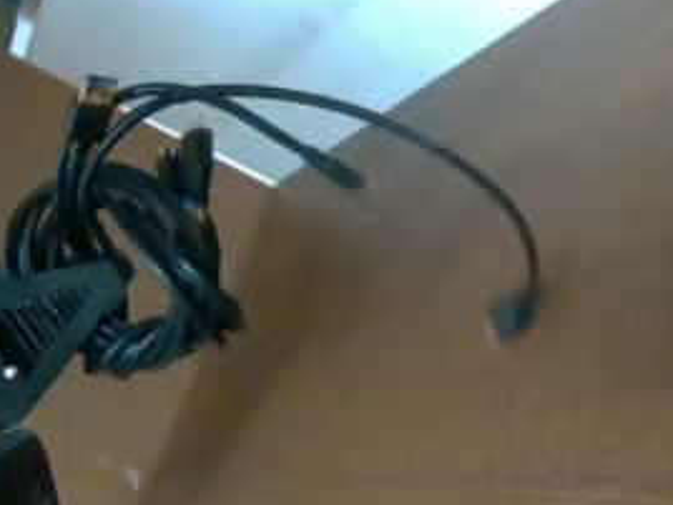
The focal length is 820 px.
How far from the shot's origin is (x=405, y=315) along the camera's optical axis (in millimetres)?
625

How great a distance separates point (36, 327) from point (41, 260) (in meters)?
0.033

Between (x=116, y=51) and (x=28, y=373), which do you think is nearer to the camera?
(x=28, y=373)

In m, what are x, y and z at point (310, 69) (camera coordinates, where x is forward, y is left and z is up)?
(0.867, 0.026, 0.195)

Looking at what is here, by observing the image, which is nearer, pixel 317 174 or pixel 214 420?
pixel 214 420

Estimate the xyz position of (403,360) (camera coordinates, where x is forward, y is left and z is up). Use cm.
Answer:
(59.3, -5.0, -7.7)

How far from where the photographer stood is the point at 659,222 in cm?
40.5

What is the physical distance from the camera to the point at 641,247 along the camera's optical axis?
41.0 centimetres

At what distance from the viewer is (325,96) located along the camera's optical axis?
90.4 cm

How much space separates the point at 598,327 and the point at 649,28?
20.7cm

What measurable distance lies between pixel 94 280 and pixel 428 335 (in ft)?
0.844

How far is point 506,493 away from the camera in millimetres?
424

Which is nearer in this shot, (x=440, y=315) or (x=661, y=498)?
(x=661, y=498)

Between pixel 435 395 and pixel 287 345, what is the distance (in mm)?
318

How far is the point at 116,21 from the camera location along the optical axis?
0.926 metres

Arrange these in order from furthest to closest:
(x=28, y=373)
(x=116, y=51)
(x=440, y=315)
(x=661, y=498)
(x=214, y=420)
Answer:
(x=116, y=51) → (x=214, y=420) → (x=440, y=315) → (x=28, y=373) → (x=661, y=498)

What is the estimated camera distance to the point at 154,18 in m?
0.891

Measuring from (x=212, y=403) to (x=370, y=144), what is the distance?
0.345 metres

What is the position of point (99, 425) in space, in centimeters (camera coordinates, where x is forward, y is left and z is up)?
(105.1, 28.1, -20.7)

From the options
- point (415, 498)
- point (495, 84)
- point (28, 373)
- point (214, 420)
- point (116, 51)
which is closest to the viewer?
point (28, 373)

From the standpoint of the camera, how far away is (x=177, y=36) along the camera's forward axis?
907mm

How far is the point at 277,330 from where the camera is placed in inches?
34.42

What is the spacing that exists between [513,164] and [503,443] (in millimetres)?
216
